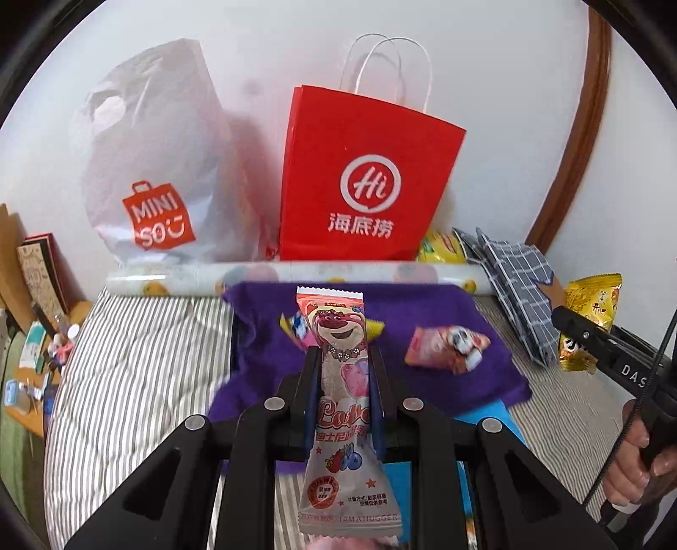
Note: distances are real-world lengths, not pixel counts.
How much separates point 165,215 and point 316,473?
1.044ft

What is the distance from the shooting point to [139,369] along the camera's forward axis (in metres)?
0.212

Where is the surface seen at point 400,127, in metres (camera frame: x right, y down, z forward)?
(0.072, -0.204, 0.281)

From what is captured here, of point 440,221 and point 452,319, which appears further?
point 440,221

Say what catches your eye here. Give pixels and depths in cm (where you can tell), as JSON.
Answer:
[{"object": "orange packet", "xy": [448, 348], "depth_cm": 27.8}, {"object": "purple cloth", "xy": [423, 305], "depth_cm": 38.2}, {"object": "bear-print bar", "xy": [340, 380], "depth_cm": 10.1}, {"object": "pink packet", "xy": [303, 330]}]

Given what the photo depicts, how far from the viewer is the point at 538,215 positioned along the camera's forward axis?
1.882 feet

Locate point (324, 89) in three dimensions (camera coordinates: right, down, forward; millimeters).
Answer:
(-22, -228, 236)

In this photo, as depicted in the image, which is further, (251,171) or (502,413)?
(251,171)

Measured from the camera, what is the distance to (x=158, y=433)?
170mm

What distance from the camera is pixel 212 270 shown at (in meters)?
0.299

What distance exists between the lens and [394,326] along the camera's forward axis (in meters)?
0.343

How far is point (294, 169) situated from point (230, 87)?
0.609 ft

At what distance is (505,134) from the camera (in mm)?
407

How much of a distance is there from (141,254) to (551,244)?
0.928 meters

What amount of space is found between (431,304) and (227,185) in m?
0.331

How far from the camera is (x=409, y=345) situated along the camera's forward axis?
32.2 centimetres

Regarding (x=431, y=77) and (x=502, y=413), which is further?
(x=431, y=77)

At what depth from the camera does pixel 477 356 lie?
0.272m
